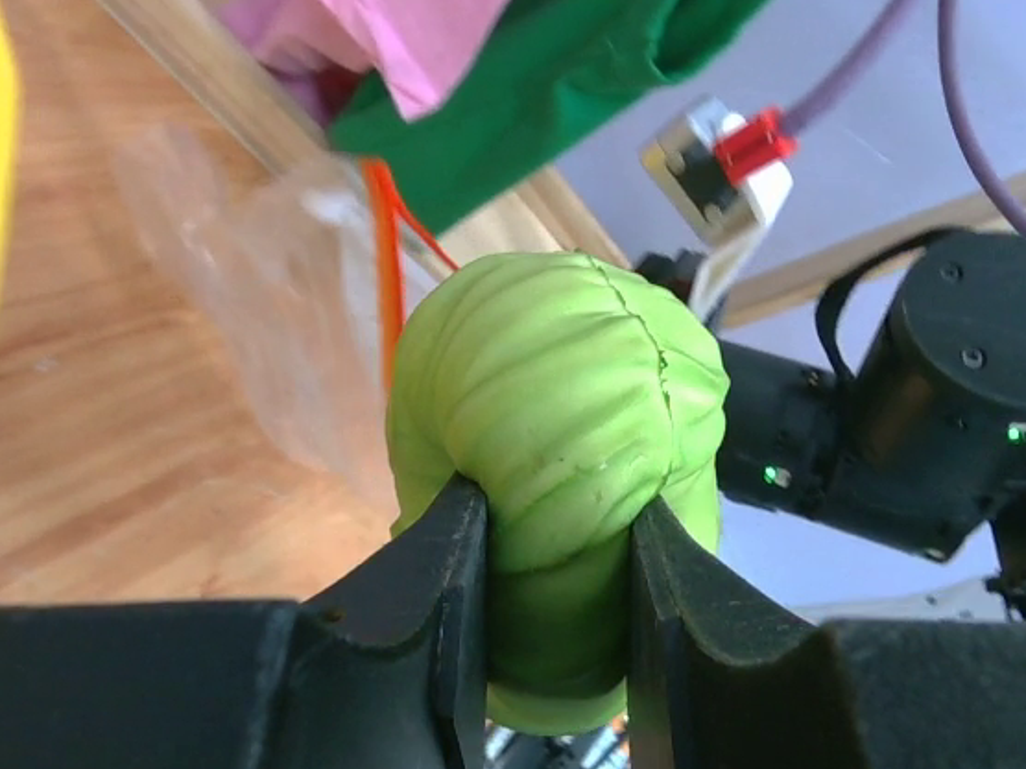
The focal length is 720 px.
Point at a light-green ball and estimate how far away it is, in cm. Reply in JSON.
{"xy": [556, 378], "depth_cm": 11.6}
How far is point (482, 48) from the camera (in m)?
0.384
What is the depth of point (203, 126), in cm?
48.8
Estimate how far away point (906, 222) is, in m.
0.667
